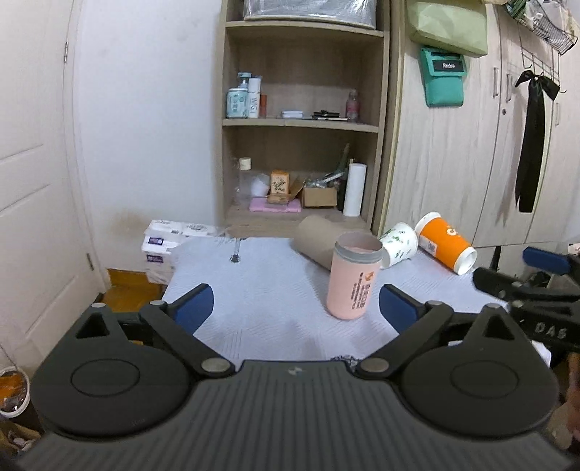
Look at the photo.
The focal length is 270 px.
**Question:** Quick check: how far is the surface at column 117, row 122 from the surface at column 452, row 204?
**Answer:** about 139.3 cm

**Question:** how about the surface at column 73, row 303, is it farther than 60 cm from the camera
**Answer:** yes

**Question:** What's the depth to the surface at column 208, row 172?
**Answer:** about 112.2 cm

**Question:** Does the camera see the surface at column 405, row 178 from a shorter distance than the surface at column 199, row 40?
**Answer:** yes

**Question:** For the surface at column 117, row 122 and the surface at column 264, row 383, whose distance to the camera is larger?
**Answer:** the surface at column 117, row 122

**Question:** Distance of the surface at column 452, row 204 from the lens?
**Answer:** about 76.9 cm

